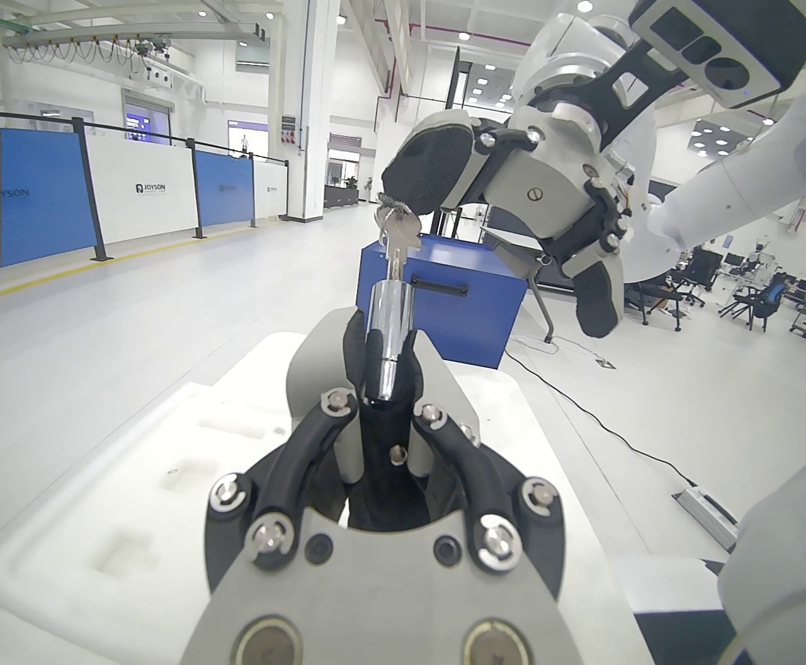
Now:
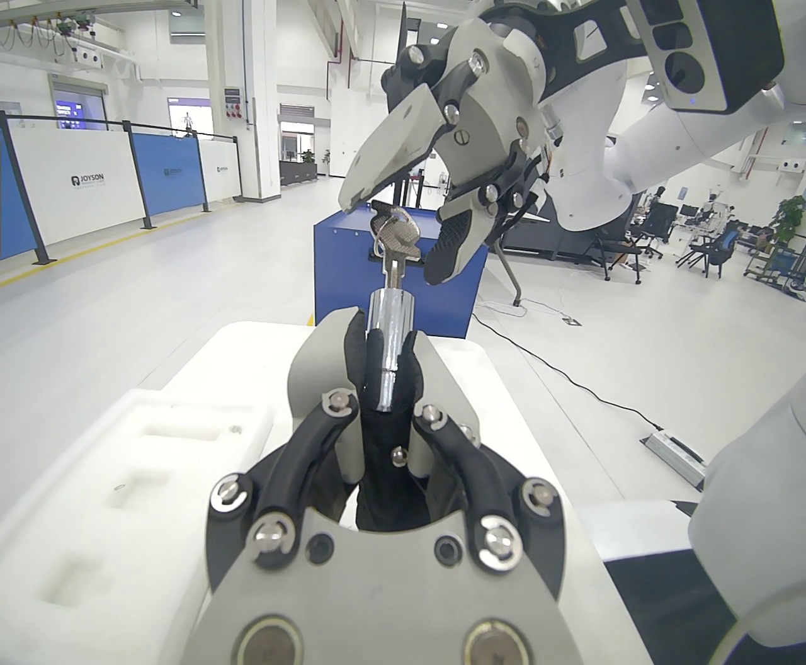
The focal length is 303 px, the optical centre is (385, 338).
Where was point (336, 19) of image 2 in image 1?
[389, 58]
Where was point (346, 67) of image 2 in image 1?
[394, 102]
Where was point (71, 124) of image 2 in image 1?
[138, 136]
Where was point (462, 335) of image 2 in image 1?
[495, 366]
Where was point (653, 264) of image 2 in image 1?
[694, 312]
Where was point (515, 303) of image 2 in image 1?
[546, 340]
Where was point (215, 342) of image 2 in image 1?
[260, 348]
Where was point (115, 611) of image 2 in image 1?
[161, 587]
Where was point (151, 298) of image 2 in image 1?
[195, 302]
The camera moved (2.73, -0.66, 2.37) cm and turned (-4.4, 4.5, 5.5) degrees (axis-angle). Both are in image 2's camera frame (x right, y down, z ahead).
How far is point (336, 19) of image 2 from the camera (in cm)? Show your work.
In image 1: (389, 58)
Lens distortion: too large to triangulate
Depth by eye ≈ 545.6 cm
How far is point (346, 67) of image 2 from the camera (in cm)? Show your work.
In image 1: (394, 102)
Lens distortion: too large to triangulate
Depth by eye ≈ 574.1 cm
